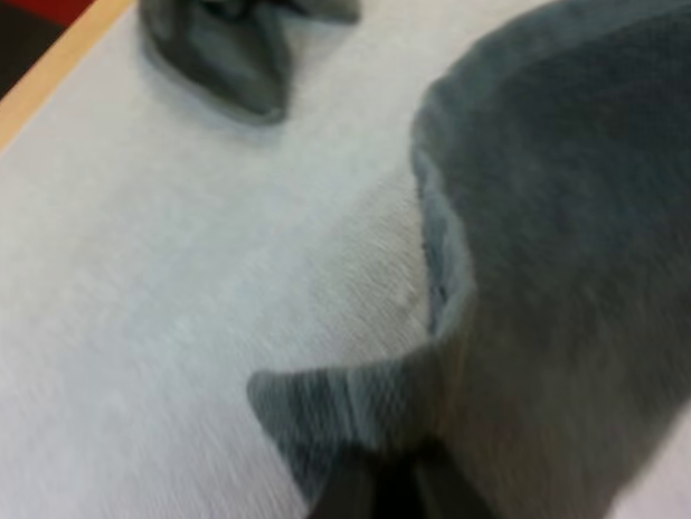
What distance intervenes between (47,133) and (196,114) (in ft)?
0.47

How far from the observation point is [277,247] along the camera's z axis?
0.53 metres

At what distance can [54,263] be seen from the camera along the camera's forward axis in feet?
1.89

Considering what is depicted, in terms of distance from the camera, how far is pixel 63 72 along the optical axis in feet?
2.06

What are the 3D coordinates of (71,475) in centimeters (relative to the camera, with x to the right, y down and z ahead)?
(-20.8, 16.4, 52.1)

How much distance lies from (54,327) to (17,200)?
0.406 ft

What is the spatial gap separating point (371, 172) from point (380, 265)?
75 millimetres

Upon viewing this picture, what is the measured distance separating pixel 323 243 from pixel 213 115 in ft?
0.50

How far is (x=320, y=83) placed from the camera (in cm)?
55.6

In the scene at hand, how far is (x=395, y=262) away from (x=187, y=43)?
0.25 m

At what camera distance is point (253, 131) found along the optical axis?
55.8cm

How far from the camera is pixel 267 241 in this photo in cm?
53.0

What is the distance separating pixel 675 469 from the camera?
0.42 meters

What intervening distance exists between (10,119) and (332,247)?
1.099ft

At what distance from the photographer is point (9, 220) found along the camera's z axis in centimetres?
59.8

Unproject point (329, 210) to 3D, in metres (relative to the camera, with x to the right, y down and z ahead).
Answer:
(-0.012, -0.037, 0.524)

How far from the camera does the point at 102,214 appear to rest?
57.5 centimetres

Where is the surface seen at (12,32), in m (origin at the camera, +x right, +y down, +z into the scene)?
(-0.352, -0.240, 0.736)
